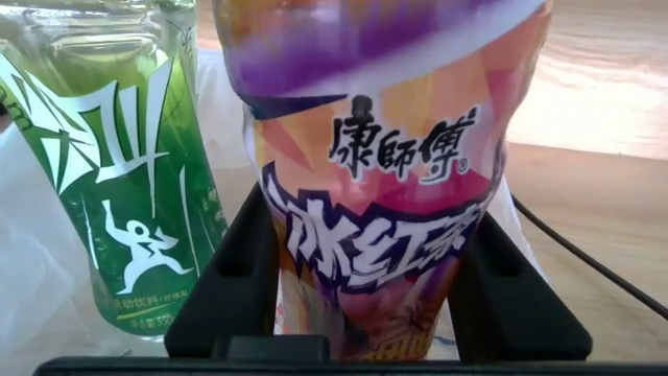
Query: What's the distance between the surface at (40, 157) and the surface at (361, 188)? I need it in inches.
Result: 4.6 in.
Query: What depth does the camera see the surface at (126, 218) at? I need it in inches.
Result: 5.0 in.
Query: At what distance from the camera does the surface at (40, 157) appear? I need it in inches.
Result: 4.5 in.
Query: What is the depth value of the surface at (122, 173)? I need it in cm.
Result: 11.6 cm.
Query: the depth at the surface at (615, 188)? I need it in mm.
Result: 325 mm.
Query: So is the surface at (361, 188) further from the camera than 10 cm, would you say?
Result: No.
